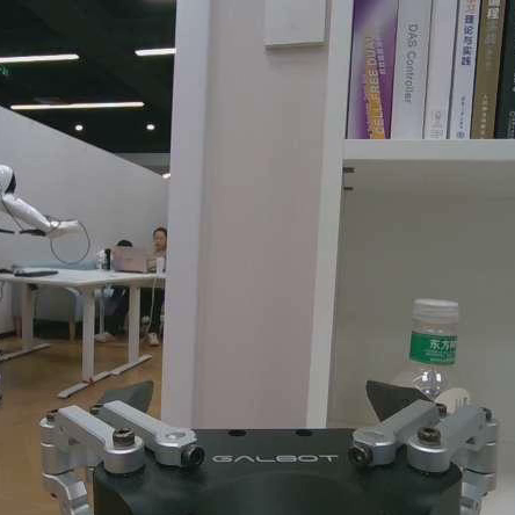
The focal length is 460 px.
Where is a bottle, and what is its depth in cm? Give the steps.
Pixel: (433, 354)
Endpoints: (411, 342), (454, 353)
Span in pixels = √((454 − 411)² + (353 − 342)²) = 44 px
True span ≈ 3.9 cm
Distance = focal length × true span ÷ span in pixels = 460 × 3.9 ÷ 44 = 40.8 cm
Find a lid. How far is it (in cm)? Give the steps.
Pixel: (427, 310)
Endpoints: (413, 308), (458, 312)
Span in pixels = √((458 − 413)² + (312 − 308)²) = 45 px
True span ≈ 4.0 cm
Distance = focal length × true span ÷ span in pixels = 460 × 4.0 ÷ 45 = 40.9 cm
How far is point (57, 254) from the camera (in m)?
4.572
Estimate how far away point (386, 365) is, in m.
0.639
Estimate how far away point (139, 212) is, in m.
6.347
